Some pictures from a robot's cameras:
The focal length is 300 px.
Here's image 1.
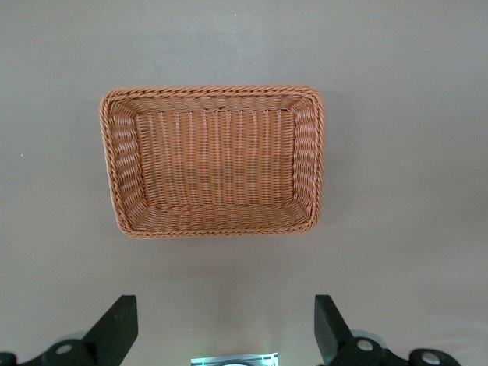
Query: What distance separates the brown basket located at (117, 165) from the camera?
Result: 48.5 centimetres
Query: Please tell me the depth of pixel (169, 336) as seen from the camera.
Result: 63.7 centimetres
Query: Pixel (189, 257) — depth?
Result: 59.1 centimetres
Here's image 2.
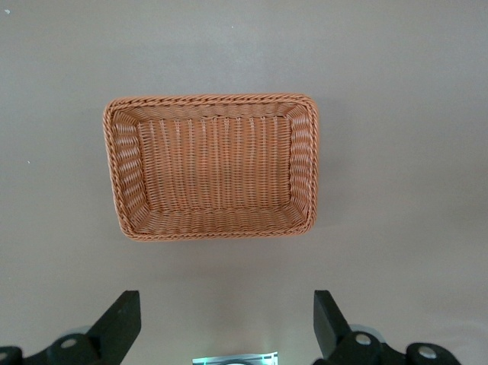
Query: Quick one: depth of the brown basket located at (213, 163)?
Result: 54.6 centimetres
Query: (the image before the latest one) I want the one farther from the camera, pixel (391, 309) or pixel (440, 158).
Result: pixel (391, 309)
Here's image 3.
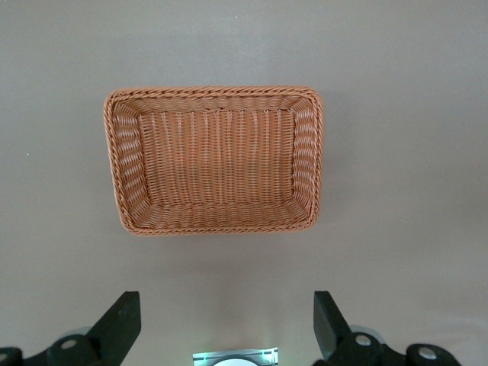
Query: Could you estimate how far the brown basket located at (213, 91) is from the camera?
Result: 45.4 centimetres
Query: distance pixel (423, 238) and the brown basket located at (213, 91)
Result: 51.2 centimetres
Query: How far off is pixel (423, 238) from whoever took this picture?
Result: 60.9 centimetres
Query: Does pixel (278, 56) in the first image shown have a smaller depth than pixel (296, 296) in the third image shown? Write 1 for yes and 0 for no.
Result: 1
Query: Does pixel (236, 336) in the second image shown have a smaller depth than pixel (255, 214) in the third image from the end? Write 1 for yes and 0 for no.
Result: 0
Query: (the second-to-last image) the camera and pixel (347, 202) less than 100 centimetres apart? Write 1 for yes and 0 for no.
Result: 1
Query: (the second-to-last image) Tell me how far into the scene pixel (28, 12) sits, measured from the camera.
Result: 47.0 centimetres
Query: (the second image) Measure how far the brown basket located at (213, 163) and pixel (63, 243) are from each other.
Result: 33.9 centimetres
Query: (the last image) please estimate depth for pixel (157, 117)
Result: 51.3 centimetres
